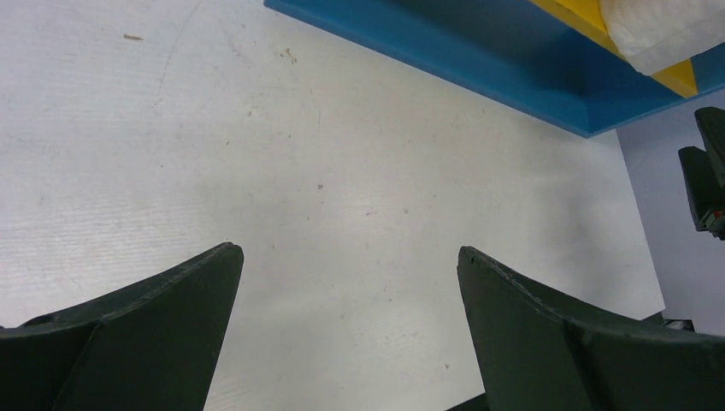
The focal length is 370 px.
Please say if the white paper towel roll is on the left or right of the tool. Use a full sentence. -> With respect to the fingers, the white paper towel roll is located on the right.
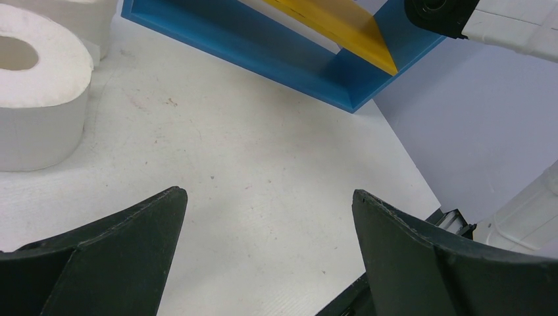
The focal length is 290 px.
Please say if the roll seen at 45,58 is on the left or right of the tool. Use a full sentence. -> With respect to the fingers, the roll seen at 45,58 is located on the left.
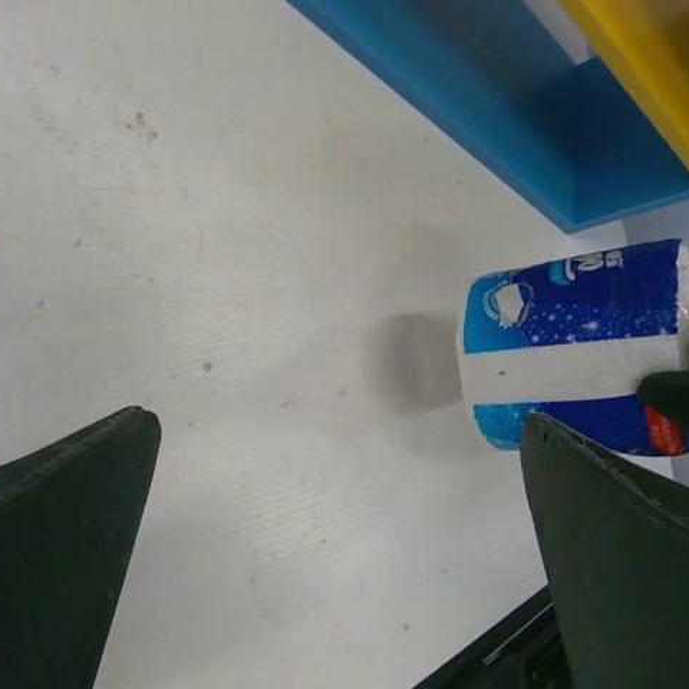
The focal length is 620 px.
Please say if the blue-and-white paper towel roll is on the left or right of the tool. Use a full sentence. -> With respect to the fingers, the blue-and-white paper towel roll is located on the right.
